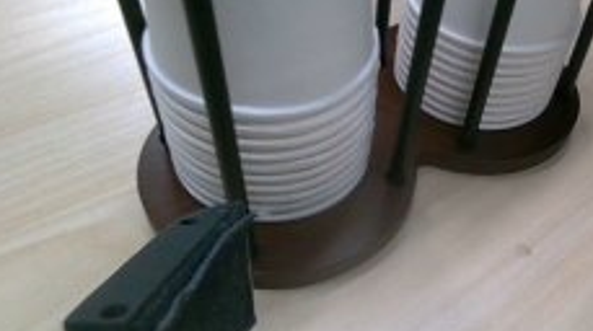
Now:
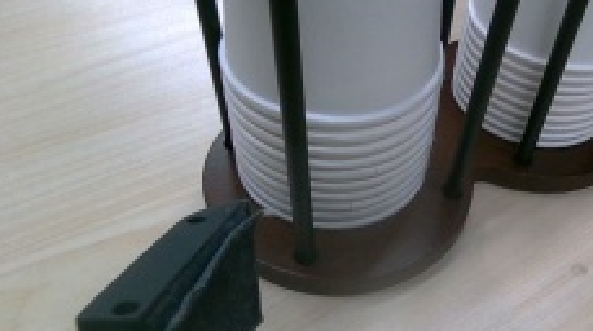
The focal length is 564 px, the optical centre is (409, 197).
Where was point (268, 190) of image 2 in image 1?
[204, 185]
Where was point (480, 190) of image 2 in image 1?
[424, 175]
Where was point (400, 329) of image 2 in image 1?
[345, 319]
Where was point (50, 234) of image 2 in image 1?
out of view
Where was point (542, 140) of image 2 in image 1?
[484, 123]
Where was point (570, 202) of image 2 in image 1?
[515, 184]
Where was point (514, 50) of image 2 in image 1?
[451, 34]
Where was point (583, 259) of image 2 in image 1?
[528, 240]
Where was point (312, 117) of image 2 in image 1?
[240, 111]
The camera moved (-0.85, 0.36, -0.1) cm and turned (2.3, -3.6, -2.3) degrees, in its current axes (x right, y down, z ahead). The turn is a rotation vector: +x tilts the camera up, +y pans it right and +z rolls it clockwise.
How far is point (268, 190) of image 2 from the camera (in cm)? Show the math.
Same point in image 1: (204, 185)
Lens distortion: small
Without the rotation = (204, 185) rotated by (-2.3, 3.6, 2.3) degrees = (244, 200)
Shift in x = 244 - 268 = -24 px
Pixels from centre = 244 - 409 = -165 px
Depth = (focal length * move right - pixels from centre * move ahead) / shift = (564 * (-0.85) - (-165) * (-0.1)) / (-24) = (-479.4 - 16.5) / (-24) = -495.9 / (-24) = 20.7 cm
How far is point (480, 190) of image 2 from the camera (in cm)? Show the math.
Same point in image 1: (424, 175)
Lens distortion: small
Without the rotation = (424, 175) rotated by (-2.3, 3.6, 2.3) degrees = (460, 199)
Shift in x = 460 - 480 = -20 px
Pixels from centre = 460 - 409 = 51 px
Depth = (focal length * move right - pixels from centre * move ahead) / shift = (564 * (-0.85) - 51 * (-0.1)) / (-20) = (-479.4 - (-5.1)) / (-20) = -474.3 / (-20) = 23.7 cm
